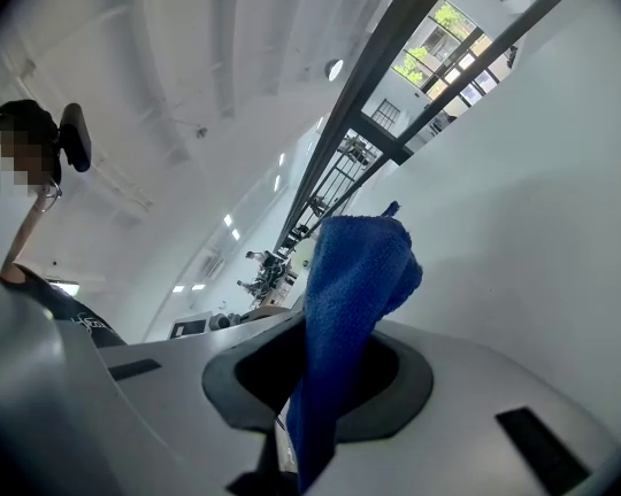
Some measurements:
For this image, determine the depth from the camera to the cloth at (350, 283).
~8.0 centimetres
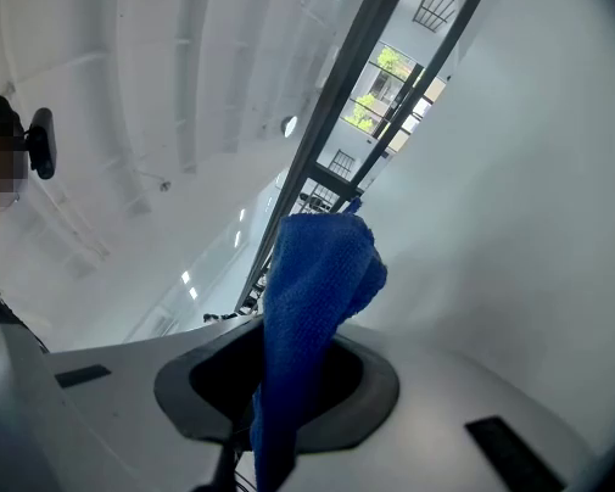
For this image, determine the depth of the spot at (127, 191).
~203.6 centimetres
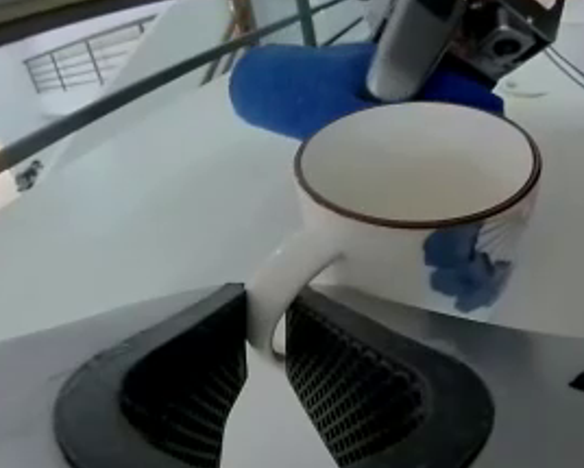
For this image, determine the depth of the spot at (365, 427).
~8.4 centimetres
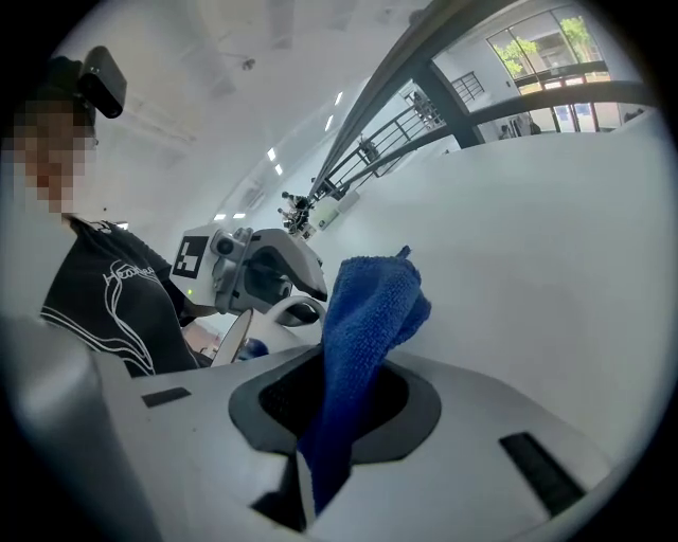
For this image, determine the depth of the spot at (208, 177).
~244.1 centimetres
